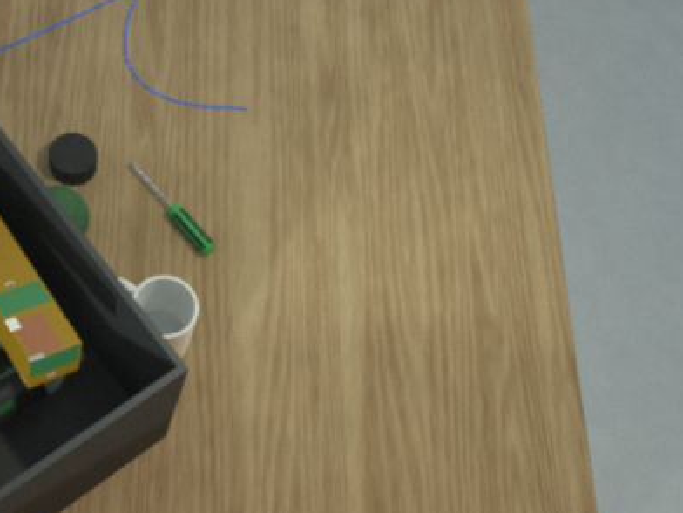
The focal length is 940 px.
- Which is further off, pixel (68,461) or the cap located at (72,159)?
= cap located at (72,159)
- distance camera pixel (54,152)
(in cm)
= 106.3
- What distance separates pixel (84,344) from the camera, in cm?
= 99.8
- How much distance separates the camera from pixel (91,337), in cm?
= 97.3
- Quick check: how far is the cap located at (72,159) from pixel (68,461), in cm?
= 42.6
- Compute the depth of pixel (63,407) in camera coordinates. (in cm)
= 96.1
